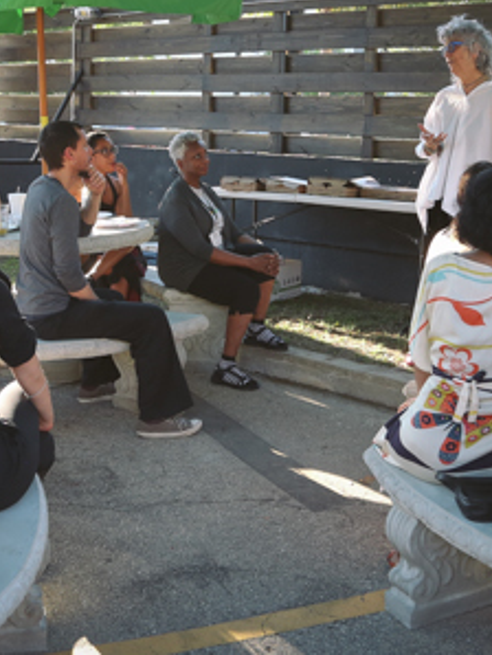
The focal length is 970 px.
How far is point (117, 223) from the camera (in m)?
6.06
